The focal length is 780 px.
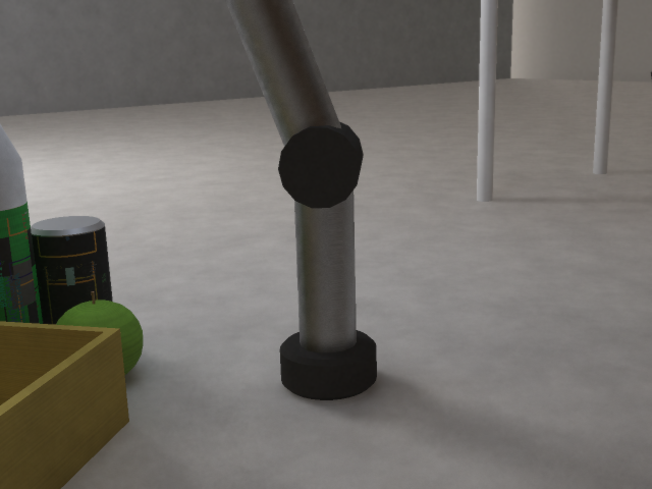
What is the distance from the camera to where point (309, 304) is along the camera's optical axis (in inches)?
24.30

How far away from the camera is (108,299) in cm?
72.4

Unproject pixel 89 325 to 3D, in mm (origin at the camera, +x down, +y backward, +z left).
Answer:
(65, -633, 190)

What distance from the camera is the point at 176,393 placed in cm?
64.0

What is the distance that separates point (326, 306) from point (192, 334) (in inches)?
8.21

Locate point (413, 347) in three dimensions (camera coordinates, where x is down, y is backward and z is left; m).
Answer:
(0.096, -0.718, -0.081)

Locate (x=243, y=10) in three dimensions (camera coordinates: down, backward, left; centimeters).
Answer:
(-16.9, -56.3, 5.9)

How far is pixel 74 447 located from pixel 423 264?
55.6cm

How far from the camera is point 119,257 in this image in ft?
3.473

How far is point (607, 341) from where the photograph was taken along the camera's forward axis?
2.355 feet

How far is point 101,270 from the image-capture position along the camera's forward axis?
0.710 m

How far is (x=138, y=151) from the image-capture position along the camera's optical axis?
2.106m

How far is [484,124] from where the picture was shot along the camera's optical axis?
1.318 m

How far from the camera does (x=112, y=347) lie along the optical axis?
0.567 m

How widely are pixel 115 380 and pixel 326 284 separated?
172 millimetres
